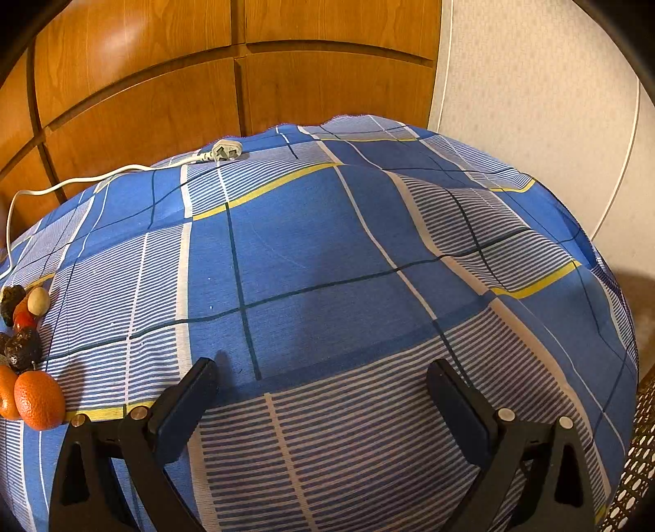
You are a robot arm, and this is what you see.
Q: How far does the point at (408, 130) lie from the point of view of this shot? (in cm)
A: around 35.4 centimeters
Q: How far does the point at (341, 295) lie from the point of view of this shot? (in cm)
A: around 14.2 centimeters
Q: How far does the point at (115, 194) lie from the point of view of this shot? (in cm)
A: around 22.4 centimeters
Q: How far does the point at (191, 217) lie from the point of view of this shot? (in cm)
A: around 19.4 centimeters
